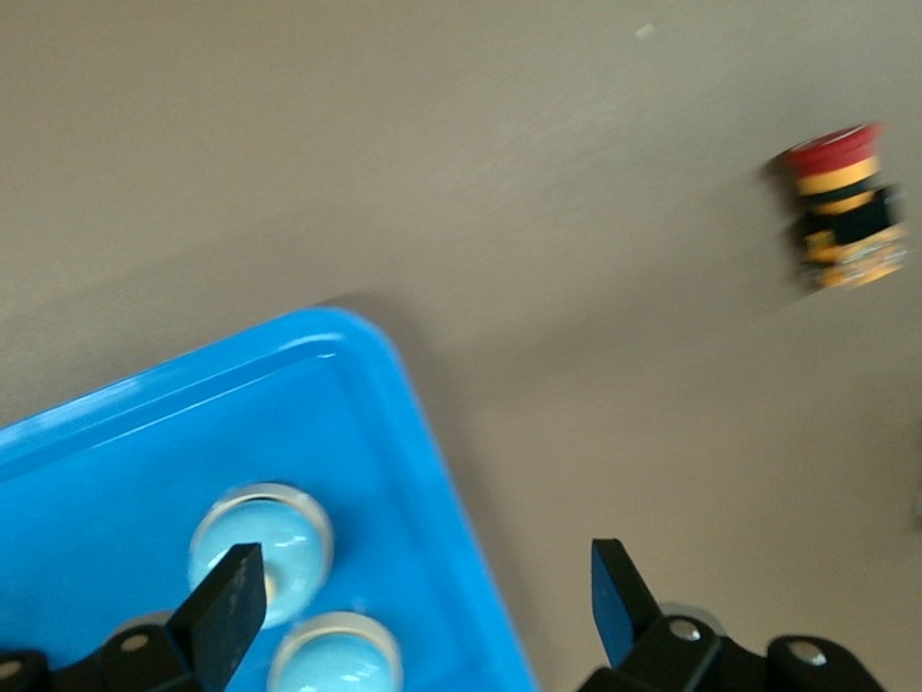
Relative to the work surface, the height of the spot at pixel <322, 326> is 35 mm.
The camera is 278 mm above the work surface.
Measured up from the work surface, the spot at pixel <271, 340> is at 36 mm.
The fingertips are 124 mm off the work surface.
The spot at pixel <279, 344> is 37 mm above the work surface.
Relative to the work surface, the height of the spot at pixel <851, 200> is 27 mm.
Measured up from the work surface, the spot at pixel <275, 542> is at 34 mm.
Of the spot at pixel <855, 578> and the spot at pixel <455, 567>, the spot at pixel <455, 567> is higher.
